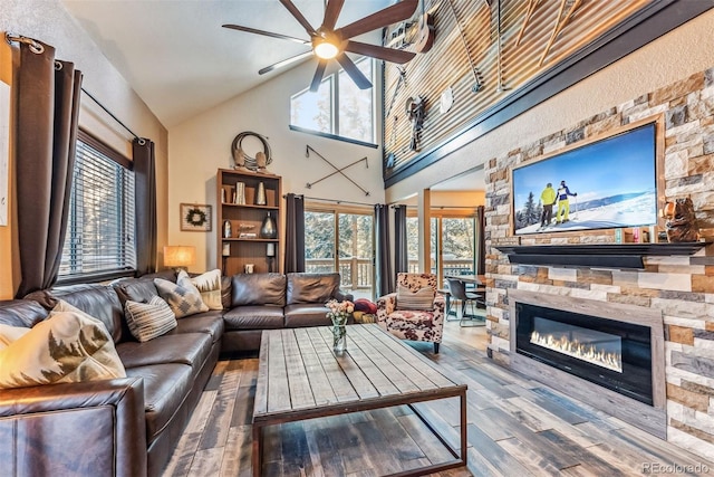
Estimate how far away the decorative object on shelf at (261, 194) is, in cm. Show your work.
Endpoints: (260, 181), (262, 205)
Physical size ~ 37.3 cm
Size in pixels = sqrt((262 - 260)**2 + (205 - 181)**2) = 24 px
Focal length ~ 330 px
Depth = focal length * physical size / size in pixels = 330 * 37.3 / 24 = 512.9 cm
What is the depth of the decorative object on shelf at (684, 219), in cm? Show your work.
Endpoints: (681, 198), (681, 242)
Physical size ~ 25.4 cm
Size in pixels = 242 - 198 = 44 px
Depth = focal length * physical size / size in pixels = 330 * 25.4 / 44 = 190.5 cm
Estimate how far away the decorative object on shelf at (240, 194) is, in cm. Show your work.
Endpoints: (239, 181), (239, 204)
Physical size ~ 34.7 cm
Size in pixels = 204 - 181 = 23 px
Depth = focal length * physical size / size in pixels = 330 * 34.7 / 23 = 497.9 cm
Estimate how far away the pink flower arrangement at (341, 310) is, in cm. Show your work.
Endpoints: (326, 306), (354, 306)
Physical size ~ 21.3 cm
Size in pixels = 354 - 326 = 28 px
Depth = focal length * physical size / size in pixels = 330 * 21.3 / 28 = 251.0 cm
